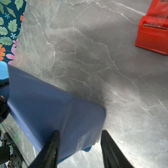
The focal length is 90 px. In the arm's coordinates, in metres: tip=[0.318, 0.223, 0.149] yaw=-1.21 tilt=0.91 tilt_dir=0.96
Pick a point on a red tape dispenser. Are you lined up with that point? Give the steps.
Red tape dispenser: pixel (166, 29)
Going straight down, the gripper lands at: (116, 119)
Offset right in the image ≈ 0.093 m
Offset up in the image ≈ 0.117 m
Image right, in the arm's axes = (cos(yaw), sin(yaw)) = (cos(-1.21), sin(-1.21)) = (0.353, -0.936)
Image up, in the arm's axes = (-sin(yaw), cos(yaw)) = (0.936, 0.353)
Move = offset right × image right + offset up × image up = 0.093 × (0.353, -0.936) + 0.117 × (0.936, 0.353) = (0.142, -0.046) m
Target = tip + move = (0.318, 0.223) + (0.142, -0.046) = (0.460, 0.177) m
Distance to move = √(0.142² + (-0.046)²) = 0.149 m
Lined up (within 0.02 m)? 0.149 ≥ 0.02, so no
